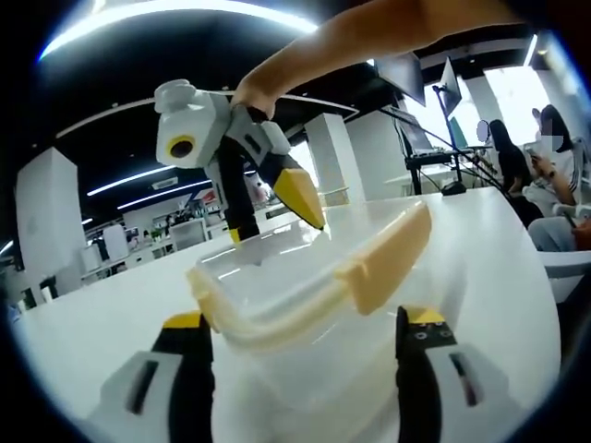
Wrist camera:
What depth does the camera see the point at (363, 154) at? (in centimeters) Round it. 494
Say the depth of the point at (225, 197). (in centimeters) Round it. 20
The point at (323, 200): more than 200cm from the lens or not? yes
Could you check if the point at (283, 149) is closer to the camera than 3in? no
